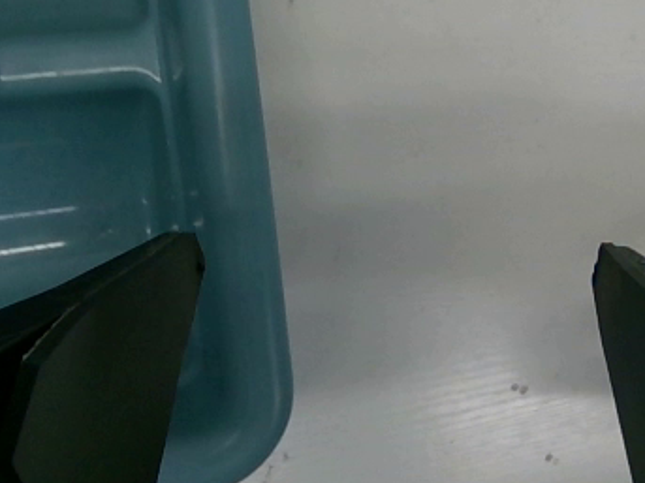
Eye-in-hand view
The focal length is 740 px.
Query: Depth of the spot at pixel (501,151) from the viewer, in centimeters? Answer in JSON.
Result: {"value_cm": 34.3}
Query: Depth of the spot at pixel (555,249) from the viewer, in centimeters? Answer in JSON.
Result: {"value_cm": 35.5}
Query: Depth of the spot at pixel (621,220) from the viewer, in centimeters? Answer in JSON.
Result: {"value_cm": 36.3}
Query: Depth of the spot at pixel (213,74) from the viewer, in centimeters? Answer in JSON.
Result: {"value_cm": 22.0}
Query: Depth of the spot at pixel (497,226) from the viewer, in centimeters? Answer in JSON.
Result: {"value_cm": 34.6}
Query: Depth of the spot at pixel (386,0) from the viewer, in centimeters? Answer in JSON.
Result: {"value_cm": 32.1}
